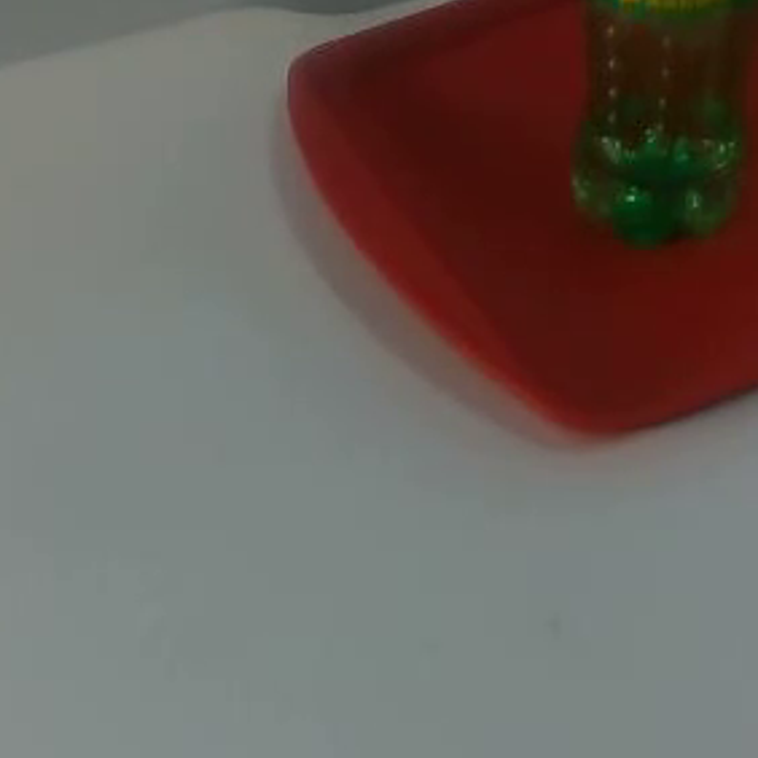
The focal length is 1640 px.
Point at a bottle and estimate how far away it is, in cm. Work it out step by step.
Position in the image: (673, 14)
Edges: (587, 92), (743, 98)
Size in pixels = √((743 − 587)² + (98 − 92)²) = 156 px
Physical size ≈ 5.4 cm
Depth = focal length × physical size / size in pixels = 1640 × 5.4 / 156 = 56.8 cm
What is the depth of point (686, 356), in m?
0.574
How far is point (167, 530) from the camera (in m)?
0.547
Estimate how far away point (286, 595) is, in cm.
52.5
